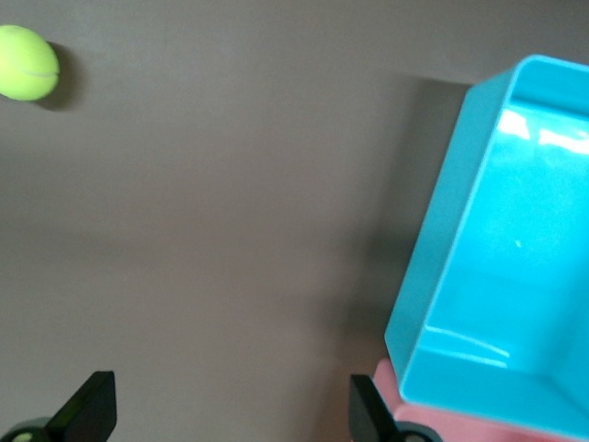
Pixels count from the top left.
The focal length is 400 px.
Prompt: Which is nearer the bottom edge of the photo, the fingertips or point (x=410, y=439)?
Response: Point (x=410, y=439) is nearer the bottom of the photo than the fingertips.

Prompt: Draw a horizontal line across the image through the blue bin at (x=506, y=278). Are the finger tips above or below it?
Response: In the image, the finger tips are below the blue bin at (x=506, y=278).

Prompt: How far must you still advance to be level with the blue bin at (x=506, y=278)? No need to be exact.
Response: 29 centimetres ahead.

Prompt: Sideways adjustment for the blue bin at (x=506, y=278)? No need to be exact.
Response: 30 centimetres to the right, approximately.

